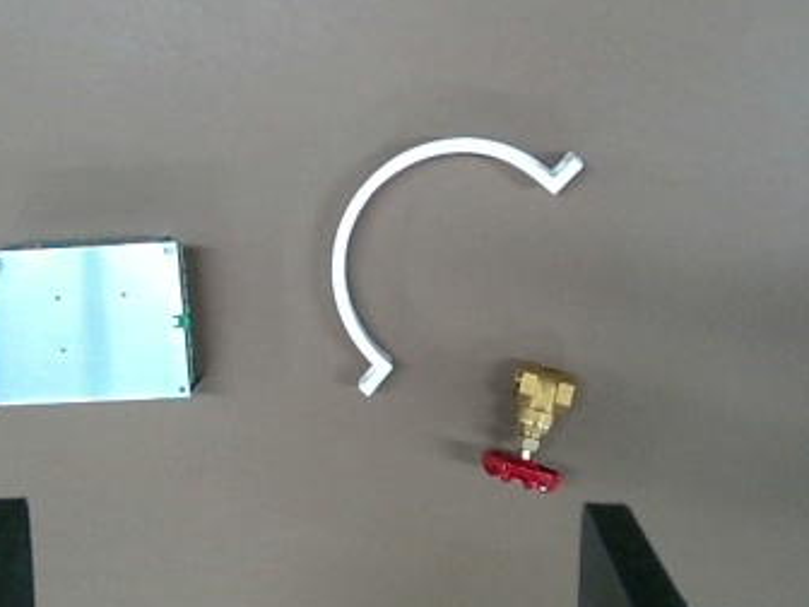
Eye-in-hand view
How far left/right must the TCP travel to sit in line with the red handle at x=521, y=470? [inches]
right 4.2

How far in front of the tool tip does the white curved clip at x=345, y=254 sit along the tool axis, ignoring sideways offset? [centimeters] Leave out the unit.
43.9

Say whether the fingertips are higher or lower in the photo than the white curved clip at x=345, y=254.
lower

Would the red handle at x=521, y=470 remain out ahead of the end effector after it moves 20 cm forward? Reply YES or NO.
YES

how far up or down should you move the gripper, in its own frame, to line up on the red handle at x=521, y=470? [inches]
down 5.5

